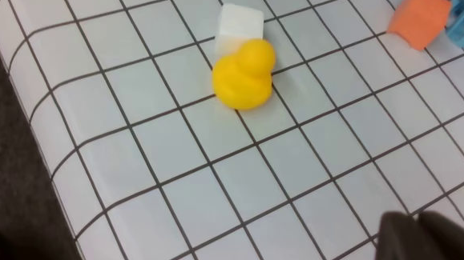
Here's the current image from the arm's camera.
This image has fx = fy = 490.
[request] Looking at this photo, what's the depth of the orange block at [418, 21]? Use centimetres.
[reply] 41.8
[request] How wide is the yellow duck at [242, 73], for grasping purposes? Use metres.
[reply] 0.042
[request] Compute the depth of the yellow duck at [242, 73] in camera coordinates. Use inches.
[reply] 13.6
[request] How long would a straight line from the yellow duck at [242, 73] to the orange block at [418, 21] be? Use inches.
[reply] 7.0
